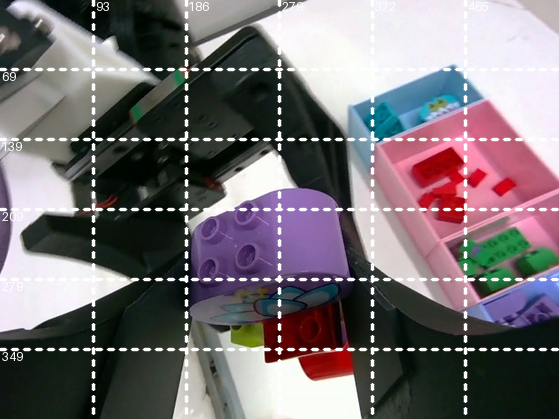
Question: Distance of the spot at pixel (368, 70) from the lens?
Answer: Around 600 millimetres.

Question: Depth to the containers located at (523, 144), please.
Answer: Around 425 millimetres.

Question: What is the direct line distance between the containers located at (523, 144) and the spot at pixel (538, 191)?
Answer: Around 63 millimetres.

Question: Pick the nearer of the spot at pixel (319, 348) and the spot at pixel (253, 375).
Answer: The spot at pixel (319, 348).

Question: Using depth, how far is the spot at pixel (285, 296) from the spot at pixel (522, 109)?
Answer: Around 581 millimetres.

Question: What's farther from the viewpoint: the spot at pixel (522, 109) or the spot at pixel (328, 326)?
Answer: The spot at pixel (522, 109).

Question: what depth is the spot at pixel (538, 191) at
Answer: Around 431 millimetres.

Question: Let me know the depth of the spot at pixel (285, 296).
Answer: Around 118 millimetres.

